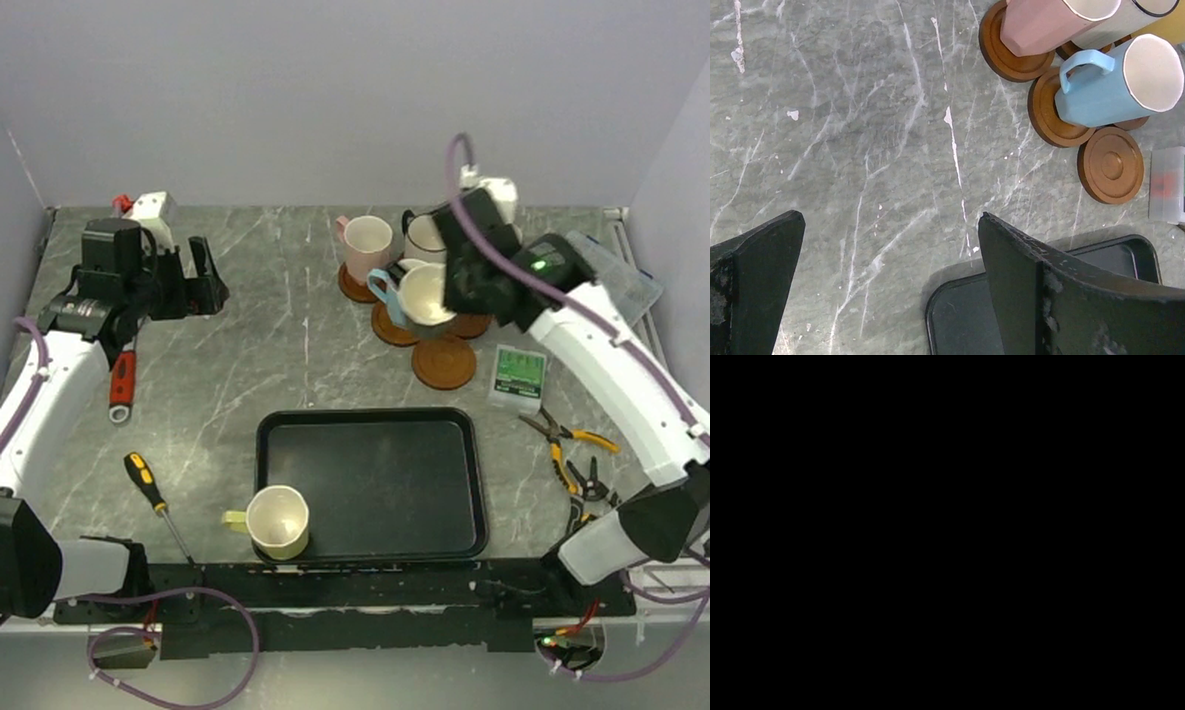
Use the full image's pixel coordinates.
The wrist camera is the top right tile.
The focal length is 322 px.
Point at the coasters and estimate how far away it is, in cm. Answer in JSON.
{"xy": [1111, 165], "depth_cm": 44.8}
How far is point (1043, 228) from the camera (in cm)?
41.6
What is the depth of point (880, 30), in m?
0.37
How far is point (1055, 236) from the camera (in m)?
0.42
